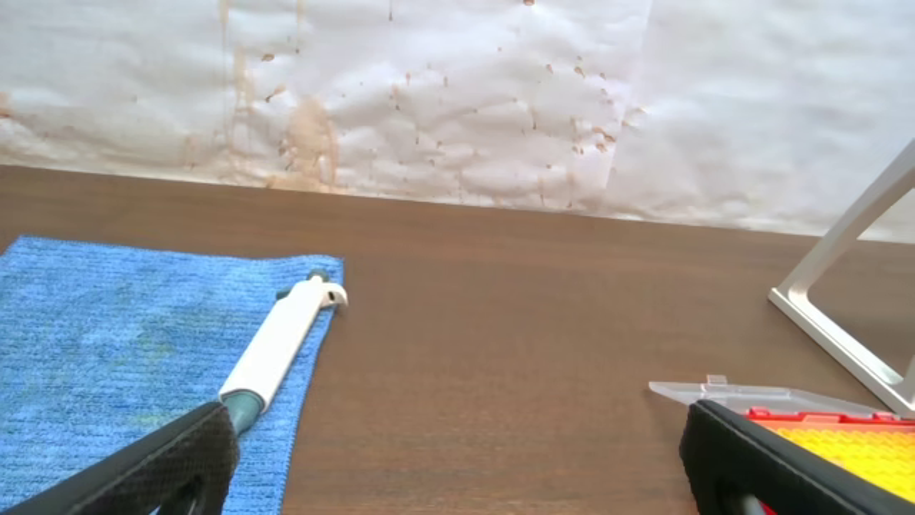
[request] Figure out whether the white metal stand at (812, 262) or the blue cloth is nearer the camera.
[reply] The blue cloth sits closer.
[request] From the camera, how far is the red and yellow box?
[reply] The depth is 26.8 cm.
